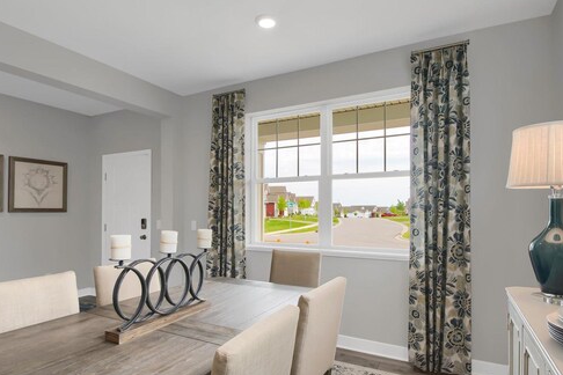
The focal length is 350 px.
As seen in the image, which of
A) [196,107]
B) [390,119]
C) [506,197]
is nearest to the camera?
[506,197]

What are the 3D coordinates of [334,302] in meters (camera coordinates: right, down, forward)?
(0.25, 0.54, 1.62)

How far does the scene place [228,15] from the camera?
8.29ft

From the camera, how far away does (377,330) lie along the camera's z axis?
3046 millimetres

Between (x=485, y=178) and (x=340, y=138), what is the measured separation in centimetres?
131

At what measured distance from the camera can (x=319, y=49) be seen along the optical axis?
308cm

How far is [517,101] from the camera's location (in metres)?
2.65

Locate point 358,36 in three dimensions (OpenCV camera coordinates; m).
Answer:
(0.62, -1.21, 2.87)

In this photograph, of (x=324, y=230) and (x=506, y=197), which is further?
(x=324, y=230)

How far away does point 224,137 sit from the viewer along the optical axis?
383cm

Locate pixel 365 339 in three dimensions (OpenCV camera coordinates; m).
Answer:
(0.75, 1.36, 3.09)

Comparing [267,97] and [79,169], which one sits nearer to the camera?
[267,97]

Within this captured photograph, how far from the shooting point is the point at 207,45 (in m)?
2.99

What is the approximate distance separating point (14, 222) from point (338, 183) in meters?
4.00

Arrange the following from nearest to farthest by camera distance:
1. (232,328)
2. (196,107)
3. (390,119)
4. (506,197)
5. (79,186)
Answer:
(232,328), (506,197), (390,119), (196,107), (79,186)

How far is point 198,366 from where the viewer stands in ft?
3.84

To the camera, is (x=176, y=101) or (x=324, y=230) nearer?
(x=324, y=230)

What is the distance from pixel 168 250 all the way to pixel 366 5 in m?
2.05

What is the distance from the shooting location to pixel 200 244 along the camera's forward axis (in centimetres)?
203

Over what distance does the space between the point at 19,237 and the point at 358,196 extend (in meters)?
4.16

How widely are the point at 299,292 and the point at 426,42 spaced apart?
2276 mm

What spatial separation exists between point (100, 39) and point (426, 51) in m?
2.65

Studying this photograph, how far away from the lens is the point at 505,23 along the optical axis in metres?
2.70
